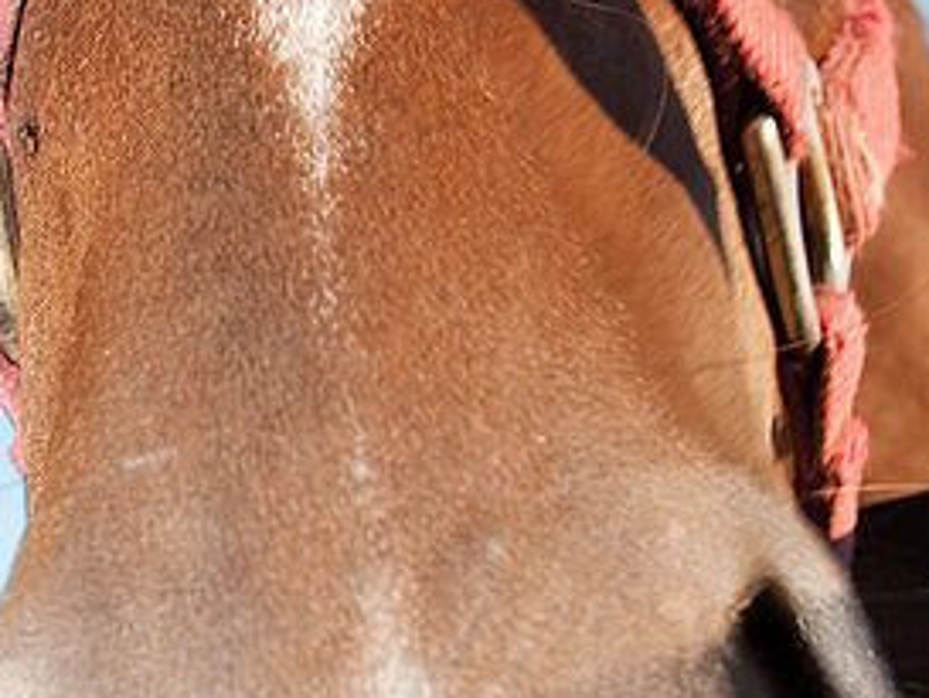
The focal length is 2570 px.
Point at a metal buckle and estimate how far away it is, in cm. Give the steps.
Position in the image: (794, 226)
Edges: (808, 352), (815, 69)
Span in pixels = sqrt((815 - 808)^2 + (352 - 69)^2) = 283 px
Actual span: about 6.1 cm
Depth = focal length * actual span / span in pixels = 2570 * 6.1 / 283 = 55.4 cm
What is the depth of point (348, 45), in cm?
47.7
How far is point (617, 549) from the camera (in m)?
0.419
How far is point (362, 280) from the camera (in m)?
0.446
